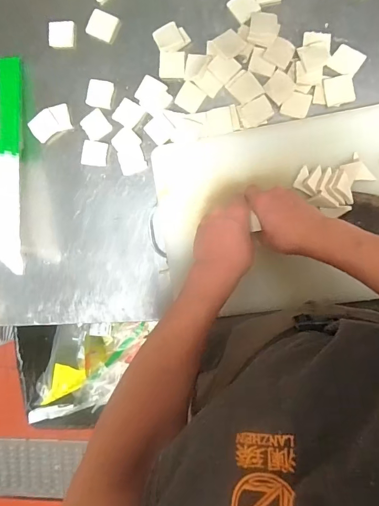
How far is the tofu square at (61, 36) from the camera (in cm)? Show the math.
Endpoints: (61, 21), (61, 49)
Real span ≈ 4.9 cm
Span in pixels = 49 - 21 = 28 px
Focal length ≈ 380 px
Distance = focal length × real span / span in pixels = 380 × 4.9 / 28 = 66.5 cm
